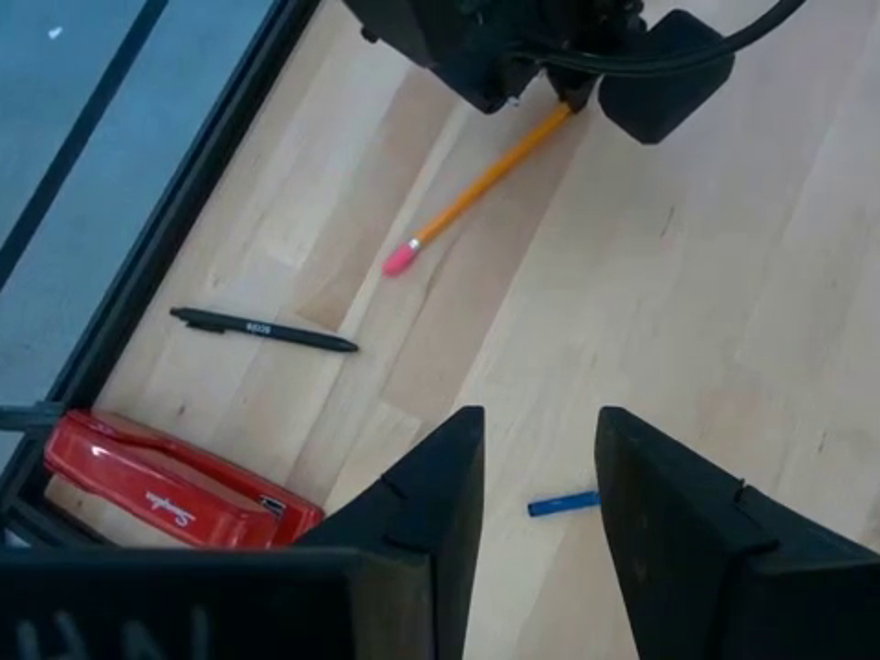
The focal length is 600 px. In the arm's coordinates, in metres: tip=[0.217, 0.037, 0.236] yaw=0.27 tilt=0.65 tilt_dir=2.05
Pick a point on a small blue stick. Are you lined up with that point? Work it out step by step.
Small blue stick: at (543, 506)
Where the gripper would land if it went straight down: (577, 486)
Error right in the image ≈ -0.020 m
Error up in the image ≈ -0.011 m
Image right, in the arm's axes = (cos(yaw), sin(yaw)) = (cos(0.27), sin(0.27)) = (0.964, 0.267)
Image up, in the arm's axes = (-sin(yaw), cos(yaw)) = (-0.267, 0.964)
Move = error right × image right + error up × image up = -0.020 × (0.964, 0.267) + (-0.011) × (-0.267, 0.964) = (-0.016, -0.016) m
New position = tip + move = (0.217, 0.037) + (-0.016, -0.016) = (0.201, 0.021) m
Distance to move = √((-0.016)² + (-0.016)²) = 0.023 m
Lined up (within 0.02 m)? 0.023 ≥ 0.02, so no
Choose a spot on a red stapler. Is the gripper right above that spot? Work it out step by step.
Red stapler: at (200, 497)
Where the gripper would land if it went straight down: (577, 486)
Error right in the image ≈ -0.209 m
Error up in the image ≈ -0.005 m
Image right, in the arm's axes = (cos(yaw), sin(yaw)) = (cos(0.27), sin(0.27)) = (0.964, 0.267)
Image up, in the arm's axes = (-sin(yaw), cos(yaw)) = (-0.267, 0.964)
Move = error right × image right + error up × image up = -0.209 × (0.964, 0.267) + (-0.005) × (-0.267, 0.964) = (-0.200, -0.061) m
New position = tip + move = (0.217, 0.037) + (-0.200, -0.061) = (0.017, -0.024) m
Distance to move = √((-0.200)² + (-0.061)²) = 0.209 m
Lined up (within 0.02 m)? 0.209 ≥ 0.02, so no
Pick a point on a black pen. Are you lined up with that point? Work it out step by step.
Black pen: at (200, 319)
Where the gripper would land if it went straight down: (577, 486)
Error right in the image ≈ -0.256 m
Error up in the image ≈ 0.117 m
Image right, in the arm's axes = (cos(yaw), sin(yaw)) = (cos(0.27), sin(0.27)) = (0.964, 0.267)
Image up, in the arm's axes = (-sin(yaw), cos(yaw)) = (-0.267, 0.964)
Move = error right × image right + error up × image up = -0.256 × (0.964, 0.267) + 0.117 × (-0.267, 0.964) = (-0.278, 0.044) m
New position = tip + move = (0.217, 0.037) + (-0.278, 0.044) = (-0.061, 0.081) m
Distance to move = √((-0.278)² + 0.044²) = 0.281 m
Lined up (within 0.02 m)? 0.281 ≥ 0.02, so no
